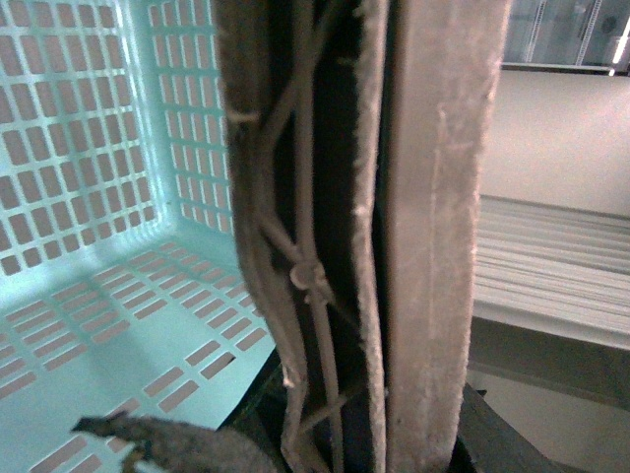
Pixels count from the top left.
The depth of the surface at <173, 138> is 32.6cm.
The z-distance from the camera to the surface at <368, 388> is 7.2cm.
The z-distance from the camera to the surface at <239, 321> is 27.6cm.
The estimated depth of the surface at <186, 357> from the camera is 25.2cm.
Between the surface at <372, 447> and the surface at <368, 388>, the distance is 1.1cm.
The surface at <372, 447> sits 7.3cm from the camera.
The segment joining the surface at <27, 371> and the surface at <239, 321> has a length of 13.1cm.
